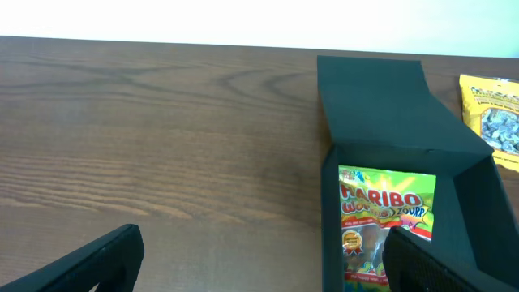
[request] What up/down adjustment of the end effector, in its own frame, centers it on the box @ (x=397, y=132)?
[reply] It's 6.4 cm down in the gripper's frame.
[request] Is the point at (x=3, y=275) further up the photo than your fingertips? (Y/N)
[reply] N.
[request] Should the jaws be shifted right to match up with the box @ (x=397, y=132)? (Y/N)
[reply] Y
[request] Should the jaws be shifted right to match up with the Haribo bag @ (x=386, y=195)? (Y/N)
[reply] Y
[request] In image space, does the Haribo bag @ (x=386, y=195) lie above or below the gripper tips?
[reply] In the photo, the Haribo bag @ (x=386, y=195) is above the gripper tips.
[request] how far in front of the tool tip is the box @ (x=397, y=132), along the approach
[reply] 25.0 cm forward.
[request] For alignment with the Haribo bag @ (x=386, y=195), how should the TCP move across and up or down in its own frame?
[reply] It's 16.9 cm right and 14.4 cm down.
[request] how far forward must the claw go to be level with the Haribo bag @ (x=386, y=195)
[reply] Around 21.9 cm forward.
